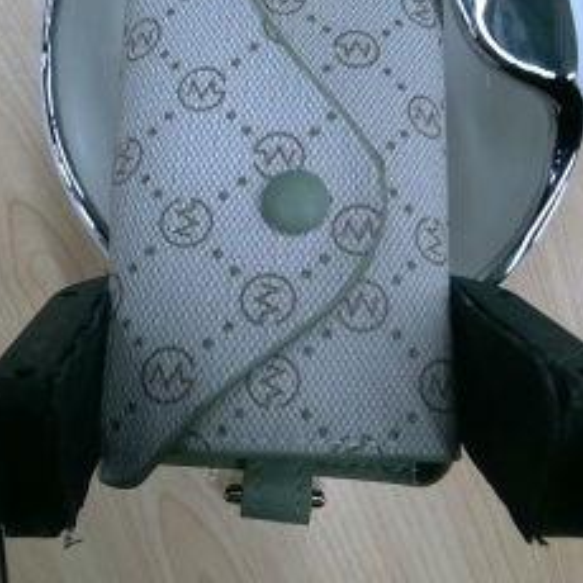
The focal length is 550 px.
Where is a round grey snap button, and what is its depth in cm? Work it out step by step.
Position in the image: (295, 201)
Opposite edges: (280, 232), (310, 173)
Size in the image = √((310 − 280)² + (232 − 173)²) = 66 px
Actual size ≈ 1.0 cm
Distance from the camera = focal length × actual size ÷ size in the image = 550 × 1.0 ÷ 66 = 8.3 cm
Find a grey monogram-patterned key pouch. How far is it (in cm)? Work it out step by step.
Position in the image: (272, 226)
Opposite edges: (112, 230), (444, 230)
Size in the image = 444 − 112 = 332 px
Actual size ≈ 5.2 cm
Distance from the camera = focal length × actual size ÷ size in the image = 550 × 5.2 ÷ 332 = 8.6 cm
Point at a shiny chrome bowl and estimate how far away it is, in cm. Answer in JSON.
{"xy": [571, 115], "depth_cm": 11.2}
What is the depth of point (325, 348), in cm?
8.0
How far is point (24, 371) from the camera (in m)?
0.067
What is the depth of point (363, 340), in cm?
8.1
